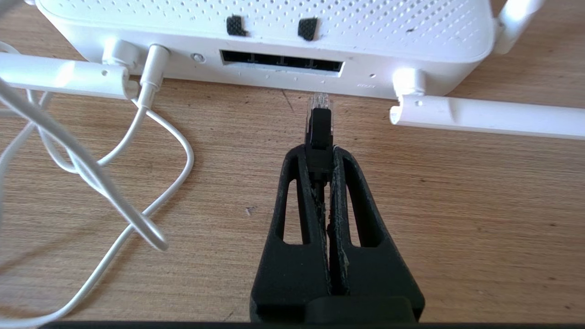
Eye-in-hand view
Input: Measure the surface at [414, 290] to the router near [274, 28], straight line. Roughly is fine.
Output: about 11 centimeters
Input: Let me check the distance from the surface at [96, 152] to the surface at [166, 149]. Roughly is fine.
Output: about 3 centimeters
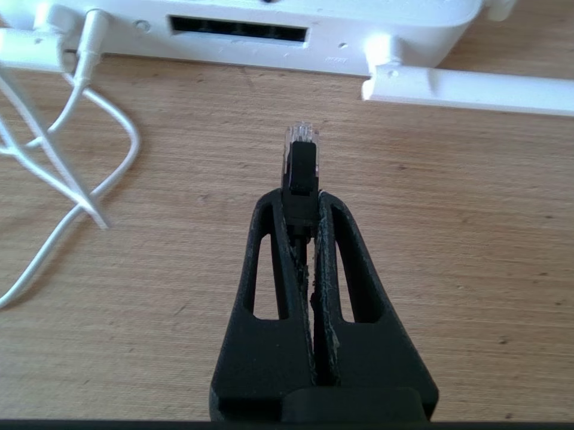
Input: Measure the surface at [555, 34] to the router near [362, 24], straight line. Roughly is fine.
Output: about 12 centimeters
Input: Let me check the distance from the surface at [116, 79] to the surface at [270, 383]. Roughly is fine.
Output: about 15 centimeters
